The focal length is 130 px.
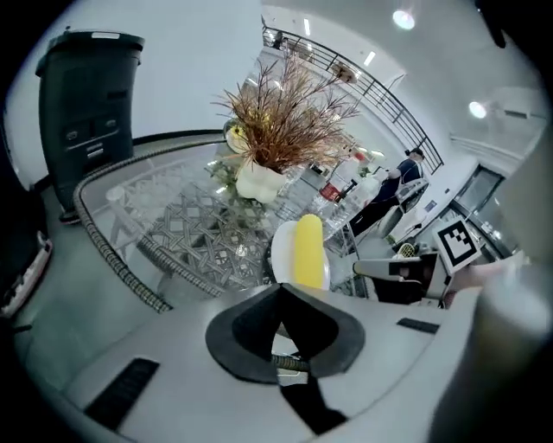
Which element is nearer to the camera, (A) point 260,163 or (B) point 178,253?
(B) point 178,253

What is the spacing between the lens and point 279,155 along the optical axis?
8.08 inches

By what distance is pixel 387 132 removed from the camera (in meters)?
3.09

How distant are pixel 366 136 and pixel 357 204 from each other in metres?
5.42

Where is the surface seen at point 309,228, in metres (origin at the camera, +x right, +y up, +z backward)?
(0.057, -0.014, -0.232)

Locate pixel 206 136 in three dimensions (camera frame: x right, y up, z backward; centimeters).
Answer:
(-130.5, 156.3, -197.5)

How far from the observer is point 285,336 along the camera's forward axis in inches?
5.49

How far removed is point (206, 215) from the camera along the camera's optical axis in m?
0.21

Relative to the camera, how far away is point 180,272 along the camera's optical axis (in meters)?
0.13

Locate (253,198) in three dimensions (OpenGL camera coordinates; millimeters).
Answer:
(-59, 55, -307)

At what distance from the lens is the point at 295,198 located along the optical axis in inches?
17.13

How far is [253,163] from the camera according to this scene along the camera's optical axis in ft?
0.74

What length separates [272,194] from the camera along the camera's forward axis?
0.28 metres

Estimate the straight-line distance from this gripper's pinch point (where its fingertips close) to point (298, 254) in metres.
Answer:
0.10

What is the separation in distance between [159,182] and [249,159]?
178 mm

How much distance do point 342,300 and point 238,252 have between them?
0.17 meters

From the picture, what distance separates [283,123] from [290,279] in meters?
0.23

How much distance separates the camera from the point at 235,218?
0.24 m

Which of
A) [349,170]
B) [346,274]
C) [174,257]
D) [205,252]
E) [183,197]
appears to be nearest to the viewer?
[174,257]

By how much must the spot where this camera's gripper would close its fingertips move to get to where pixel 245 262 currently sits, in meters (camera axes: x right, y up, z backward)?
(-0.058, -0.011, -0.085)

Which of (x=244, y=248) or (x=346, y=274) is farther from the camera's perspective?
(x=346, y=274)

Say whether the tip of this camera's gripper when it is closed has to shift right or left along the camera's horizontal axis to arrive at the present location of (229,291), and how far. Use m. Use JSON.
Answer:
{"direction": "left", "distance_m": 0.071}

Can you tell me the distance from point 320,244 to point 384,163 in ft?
20.69

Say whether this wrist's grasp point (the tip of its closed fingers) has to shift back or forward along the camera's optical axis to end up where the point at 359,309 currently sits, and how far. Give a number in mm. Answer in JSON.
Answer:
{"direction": "back", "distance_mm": 55}

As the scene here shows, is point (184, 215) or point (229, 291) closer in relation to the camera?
point (229, 291)

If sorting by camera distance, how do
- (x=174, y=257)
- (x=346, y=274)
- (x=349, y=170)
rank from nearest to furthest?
(x=174, y=257) < (x=346, y=274) < (x=349, y=170)

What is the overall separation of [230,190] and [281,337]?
0.29 meters
